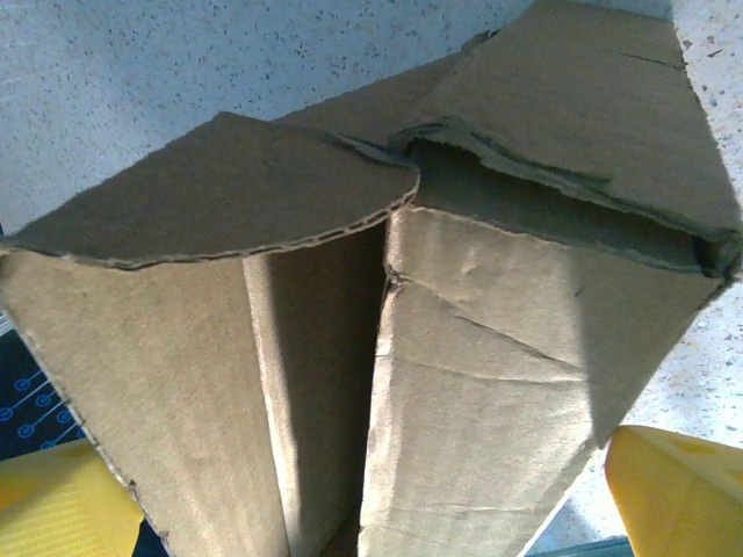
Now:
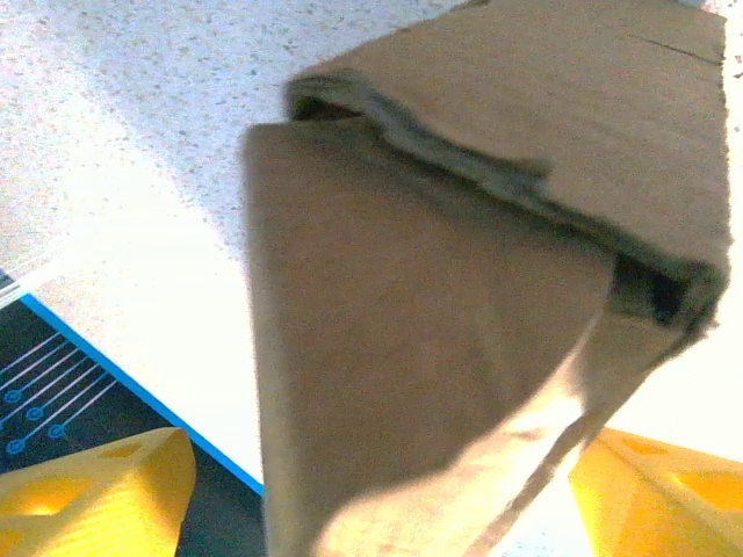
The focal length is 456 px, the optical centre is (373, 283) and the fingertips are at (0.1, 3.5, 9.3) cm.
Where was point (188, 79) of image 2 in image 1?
[207, 86]
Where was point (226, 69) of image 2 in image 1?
[242, 74]
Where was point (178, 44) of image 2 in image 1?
[197, 54]
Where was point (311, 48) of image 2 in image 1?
[320, 51]
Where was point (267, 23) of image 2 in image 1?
[279, 31]
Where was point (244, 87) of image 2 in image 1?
[259, 91]
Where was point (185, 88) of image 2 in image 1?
[204, 95]
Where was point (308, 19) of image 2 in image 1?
[317, 24]
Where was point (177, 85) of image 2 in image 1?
[196, 92]
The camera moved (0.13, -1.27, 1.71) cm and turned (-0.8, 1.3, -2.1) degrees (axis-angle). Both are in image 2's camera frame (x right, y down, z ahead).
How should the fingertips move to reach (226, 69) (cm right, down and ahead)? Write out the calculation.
Same point in image 1: (242, 74)
Lens distortion: small
Corrected for the turn = (242, 74) rotated by (0.8, -1.3, 2.1) degrees = (238, 60)
Shift in x = 238 − 226 = 12 px
Pixels from centre = 238 − 373 = -135 px
Depth = (focal length × move right − pixels from centre × move ahead) ÷ shift = (456 × 0.13 − (-135) × 1.71) ÷ 12 = (59.28 − (-230.85)) ÷ 12 = 290.13 ÷ 12 = 24.2 cm
Right of the camera = (x − centre x) × depth ÷ focal length = (226 − 373) × 24.2 ÷ 456 = -7.8 cm
Down from the camera = (y − centre y) × depth ÷ focal length = (69 − 283) × 24.2 ÷ 456 = -11.4 cm
From the fingertips = (right, down, depth) − fingertips = (-7.8, -11.4, 24.2) − (0.1, 3.5, 9.3) = (-7.9, -14.9, 14.9) cm
Between the fingers? no
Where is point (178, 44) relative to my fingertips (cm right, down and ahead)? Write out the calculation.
Same point in image 1: (197, 54)
Lens distortion: small
Corrected for the turn = (197, 54) rotated by (0.8, -1.3, 2.1) degrees = (192, 37)
Shift in x = 192 − 178 = 14 px
Pixels from centre = 192 − 373 = -181 px
Depth = (focal length × move right − pixels from centre × move ahead) ÷ shift = (456 × 0.13 − (-181) × 1.71) ÷ 14 = (59.28 − (-309.51)) ÷ 14 = 368.79 ÷ 14 = 26.3 cm
Right of the camera ≈ -11.4 cm
Down from the camera ≈ -13.9 cm
From the fingertips = (right, down, depth) − fingertips = (-11.4, -13.9, 26.3) − (0.1, 3.5, 9.3) = (-11.5, -17.4, 17.0) cm
Between the fingers? no
